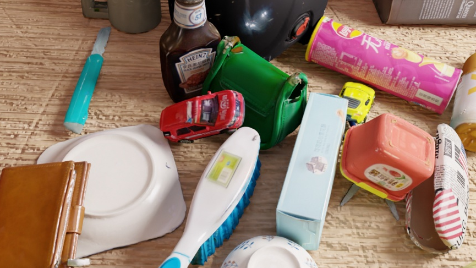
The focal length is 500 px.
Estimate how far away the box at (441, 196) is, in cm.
59.8
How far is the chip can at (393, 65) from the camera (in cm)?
73.2
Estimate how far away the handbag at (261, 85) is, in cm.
64.4
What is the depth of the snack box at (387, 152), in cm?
59.4
